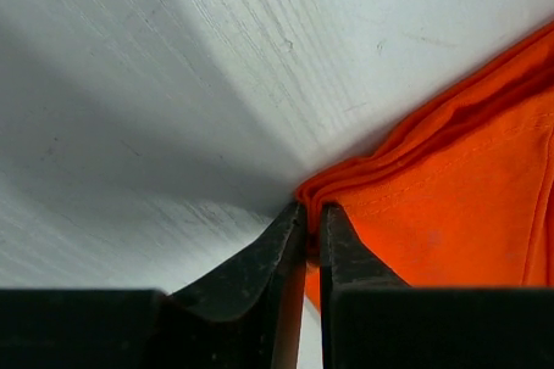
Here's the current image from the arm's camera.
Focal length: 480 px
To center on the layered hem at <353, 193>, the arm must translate right.
